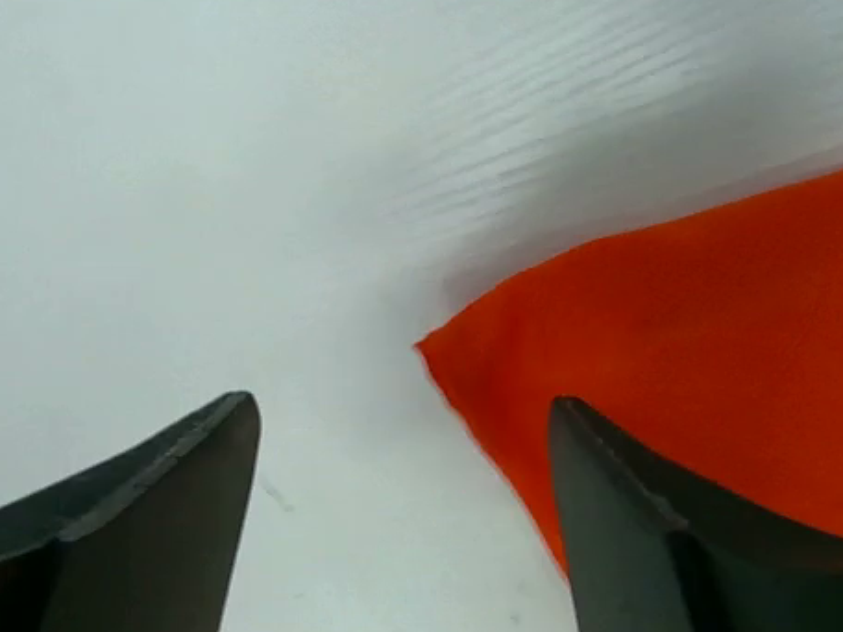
The arm's lateral step to align the jaws with the orange-red t-shirt at (806, 350) is 9.3 cm to the right.
The fingertips would draw level with the orange-red t-shirt at (806, 350) after a forward move of 1.9 cm.
